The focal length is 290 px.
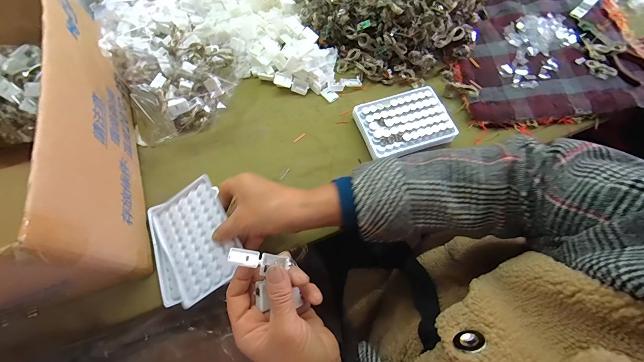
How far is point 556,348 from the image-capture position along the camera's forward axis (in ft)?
0.675

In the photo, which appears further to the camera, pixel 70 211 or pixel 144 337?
pixel 144 337

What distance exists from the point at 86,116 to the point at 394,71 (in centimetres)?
42.3

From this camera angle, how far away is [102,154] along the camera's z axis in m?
0.320

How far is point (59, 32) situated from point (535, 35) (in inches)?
27.00

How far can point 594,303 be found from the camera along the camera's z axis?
184 millimetres

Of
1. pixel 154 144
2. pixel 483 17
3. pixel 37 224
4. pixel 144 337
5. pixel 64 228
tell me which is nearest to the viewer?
pixel 37 224

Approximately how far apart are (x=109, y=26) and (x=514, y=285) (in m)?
0.667

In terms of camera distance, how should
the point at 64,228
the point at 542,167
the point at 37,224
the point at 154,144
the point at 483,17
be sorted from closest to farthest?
the point at 37,224, the point at 64,228, the point at 542,167, the point at 154,144, the point at 483,17

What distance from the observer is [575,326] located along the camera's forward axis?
0.202 metres

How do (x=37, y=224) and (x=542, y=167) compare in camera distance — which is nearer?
(x=37, y=224)

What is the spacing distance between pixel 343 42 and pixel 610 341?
49.1 cm

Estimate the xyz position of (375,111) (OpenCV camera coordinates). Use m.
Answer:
(0.080, -0.104, 0.436)

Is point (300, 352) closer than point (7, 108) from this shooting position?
Yes

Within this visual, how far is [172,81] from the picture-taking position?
17.09 inches

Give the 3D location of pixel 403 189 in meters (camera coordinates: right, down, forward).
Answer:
(0.078, 0.008, 0.279)

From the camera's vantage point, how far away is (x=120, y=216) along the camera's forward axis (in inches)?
12.63

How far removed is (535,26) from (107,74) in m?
0.689

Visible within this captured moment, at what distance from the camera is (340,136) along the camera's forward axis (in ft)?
1.460

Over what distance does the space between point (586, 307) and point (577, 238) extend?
56 mm

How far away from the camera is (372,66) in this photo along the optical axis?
46.9 cm

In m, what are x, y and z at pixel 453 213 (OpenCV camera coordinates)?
(0.127, 0.032, 0.281)

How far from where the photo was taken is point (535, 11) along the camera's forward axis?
20.90 inches
